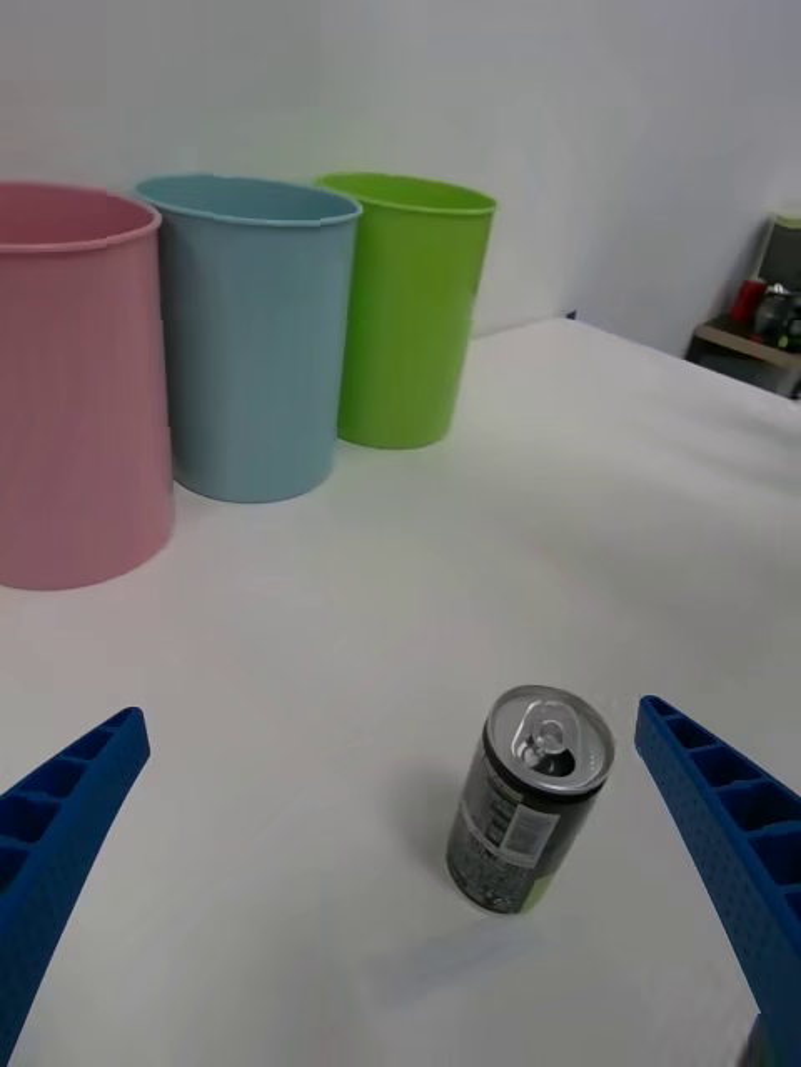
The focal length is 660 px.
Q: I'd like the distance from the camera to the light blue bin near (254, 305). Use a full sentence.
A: The light blue bin near (254, 305) is at a depth of 18.0 in.
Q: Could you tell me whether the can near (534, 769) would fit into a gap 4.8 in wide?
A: yes
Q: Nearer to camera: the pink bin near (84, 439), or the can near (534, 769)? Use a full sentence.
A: Comparing the pink bin near (84, 439) and the can near (534, 769), the smaller distance from the camera belongs to the can.
